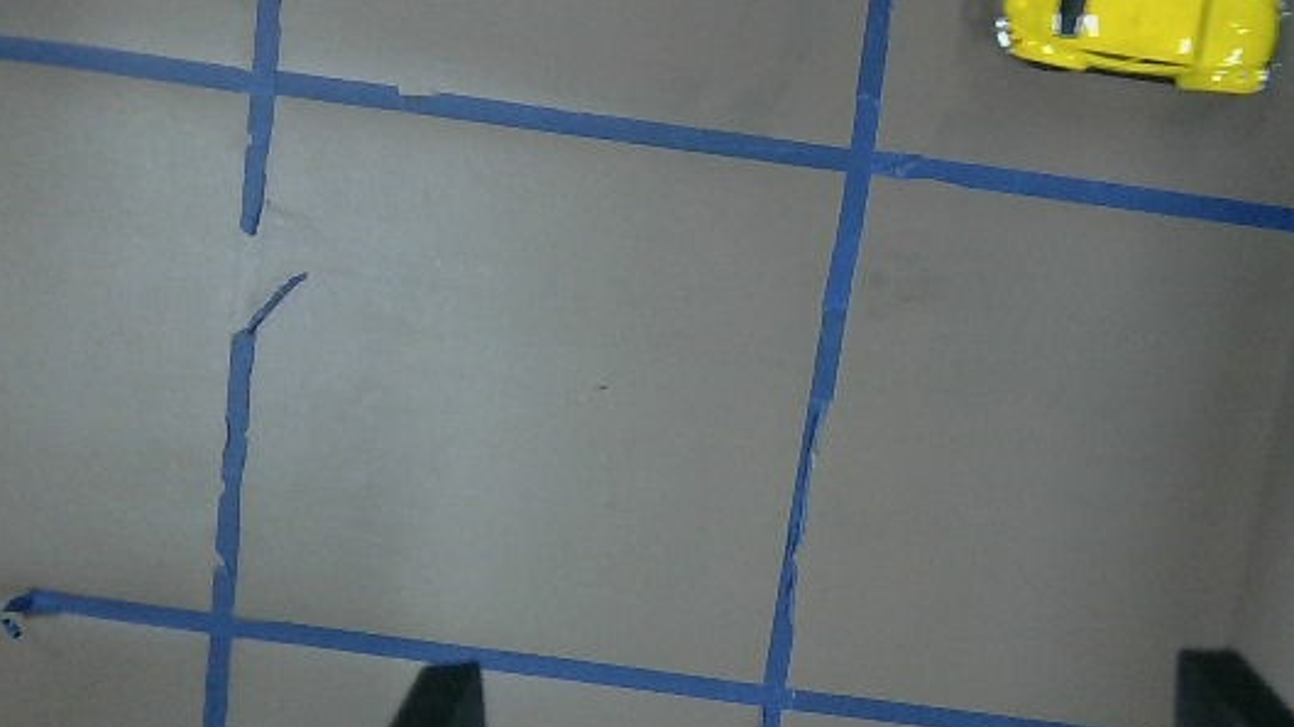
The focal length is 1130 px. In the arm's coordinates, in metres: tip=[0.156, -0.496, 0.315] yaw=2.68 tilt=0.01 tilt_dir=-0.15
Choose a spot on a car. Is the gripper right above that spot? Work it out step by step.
Car: pixel (1084, 8)
Spot straight below the gripper: (780, 335)
Error right in the picture ≈ 0.121 m
Error up in the picture ≈ 0.132 m
Picture right, in the arm's axes = (cos(yaw), sin(yaw)) = (cos(2.68), sin(2.68)) = (-0.895, 0.445)
Picture up, in the arm's axes = (-sin(yaw), cos(yaw)) = (-0.445, -0.895)
Move = error right × picture right + error up × picture up = 0.121 × (-0.895, 0.445) + 0.132 × (-0.445, -0.895) = (-0.167, -0.064) m
New position = tip + move = (0.156, -0.496) + (-0.167, -0.064) = (-0.011, -0.560) m
Length of the move = √((-0.167)² + (-0.064)²) = 0.179 m
Lined up (within 0.02 m)? 0.179 ≥ 0.02, so no
